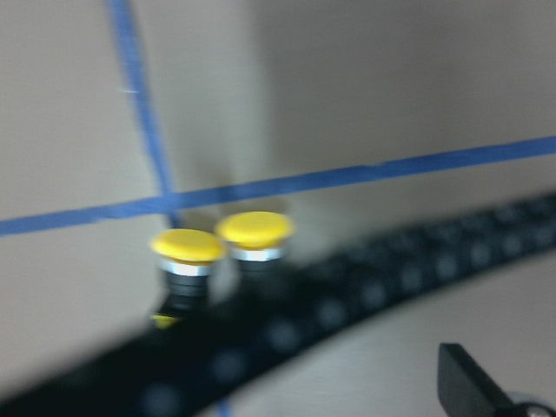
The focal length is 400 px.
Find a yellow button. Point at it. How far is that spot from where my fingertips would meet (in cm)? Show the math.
Where the fingertips would meet: at (311, 354), depth ≈ 16.0 cm
Yellow button: at (254, 230), depth ≈ 23.3 cm
Forward = object depth − fingertip depth = 23.3 − 16.0 = 7.3 cm
Right of the fingertips ≈ -2.8 cm
Down from the fingertips ≈ -4.6 cm
Distance = √(forward² + right² + down²) = √(7.3² + (-2.8)² + (-4.6)²) = 9.1 cm
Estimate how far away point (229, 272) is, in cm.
24.9
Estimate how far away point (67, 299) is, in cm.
25.6
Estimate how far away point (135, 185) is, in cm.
23.8
